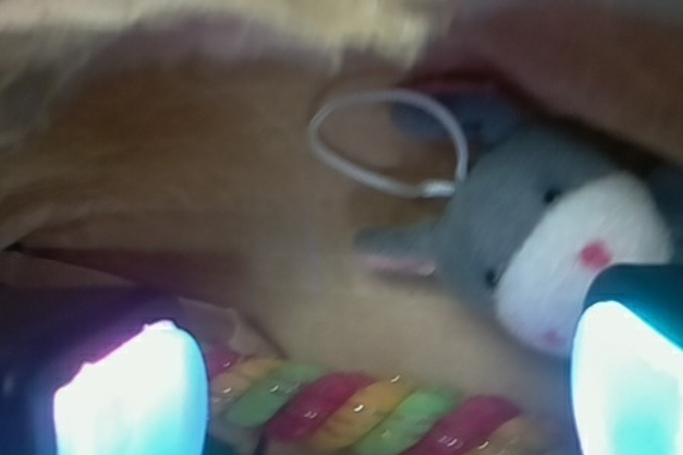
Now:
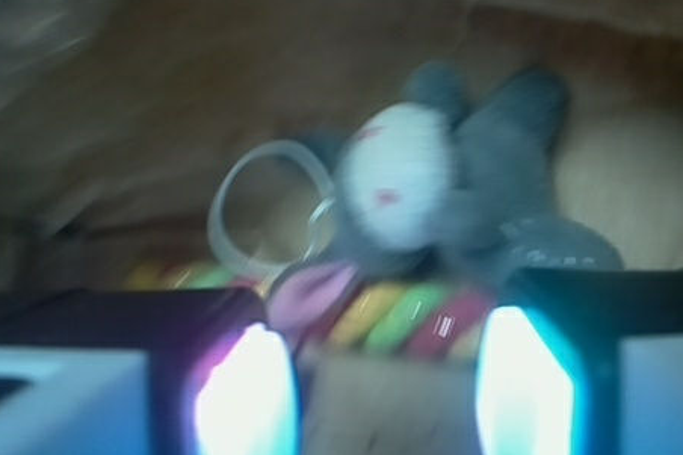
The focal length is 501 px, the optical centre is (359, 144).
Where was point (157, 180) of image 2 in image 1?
[120, 211]
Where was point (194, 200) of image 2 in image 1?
[159, 242]
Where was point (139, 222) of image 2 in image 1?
[92, 252]
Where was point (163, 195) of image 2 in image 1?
[124, 228]
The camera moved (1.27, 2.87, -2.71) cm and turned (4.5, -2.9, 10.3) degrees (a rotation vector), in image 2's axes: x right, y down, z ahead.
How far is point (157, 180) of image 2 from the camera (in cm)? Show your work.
Same point in image 1: (120, 211)
Lens distortion: small
Without the rotation = (120, 211) rotated by (-4.5, 2.9, -10.3) degrees = (166, 289)
Disparity in y = 289 - 180 = 109 px
Pixels from centre = 289 - 144 = 145 px
Depth = (focal length * move down - pixels from centre * move ahead) / disparity = (501 * 2.87 - 145 * (-2.71)) / 109 = (1437.87 - (-392.95)) / 109 = 1830.82 / 109 = 16.8 cm
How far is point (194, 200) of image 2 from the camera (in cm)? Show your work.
Same point in image 1: (159, 242)
Lens distortion: small
Without the rotation = (159, 242) rotated by (-4.5, 2.9, -10.3) degrees = (208, 314)
Disparity in y = 314 - 200 = 114 px
Pixels from centre = 314 - 144 = 170 px
Depth = (focal length * move down - pixels from centre * move ahead) / disparity = (501 * 2.87 - 170 * (-2.71)) / 114 = (1437.87 - (-460.7)) / 114 = 1898.57 / 114 = 16.7 cm
